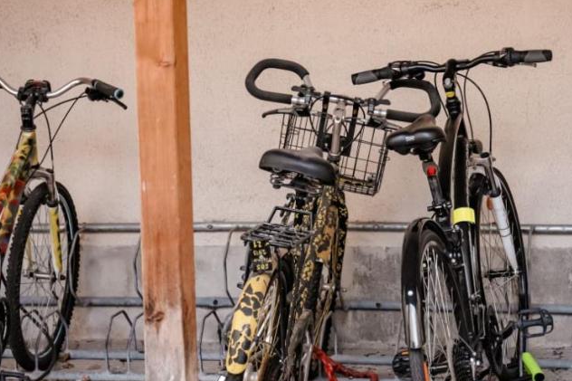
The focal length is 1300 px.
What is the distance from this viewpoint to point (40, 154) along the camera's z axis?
6024 mm

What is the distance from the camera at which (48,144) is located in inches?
242

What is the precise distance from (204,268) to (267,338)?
179 centimetres

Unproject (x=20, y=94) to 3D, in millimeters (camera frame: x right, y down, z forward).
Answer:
(-1000, -362, 4967)

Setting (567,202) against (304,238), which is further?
(567,202)

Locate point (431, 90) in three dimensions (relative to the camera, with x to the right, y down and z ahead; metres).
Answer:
(0.50, -0.34, 4.43)

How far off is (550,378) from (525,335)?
353mm

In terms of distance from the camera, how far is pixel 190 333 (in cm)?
361

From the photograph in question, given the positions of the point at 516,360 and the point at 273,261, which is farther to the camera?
the point at 516,360

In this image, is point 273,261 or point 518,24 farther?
point 518,24

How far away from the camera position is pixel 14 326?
5264mm

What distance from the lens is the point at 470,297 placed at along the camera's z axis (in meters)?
4.43

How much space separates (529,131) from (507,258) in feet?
2.44

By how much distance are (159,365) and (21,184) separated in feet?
5.33

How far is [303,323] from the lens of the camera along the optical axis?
14.4 feet

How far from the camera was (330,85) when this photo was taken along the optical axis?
568 cm

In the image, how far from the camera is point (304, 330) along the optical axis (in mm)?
4445

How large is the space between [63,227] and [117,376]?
0.67 metres

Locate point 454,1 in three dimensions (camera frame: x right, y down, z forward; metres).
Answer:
(0.72, -0.81, 5.51)

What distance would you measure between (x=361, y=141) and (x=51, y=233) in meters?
1.53

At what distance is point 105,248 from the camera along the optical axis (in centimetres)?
598
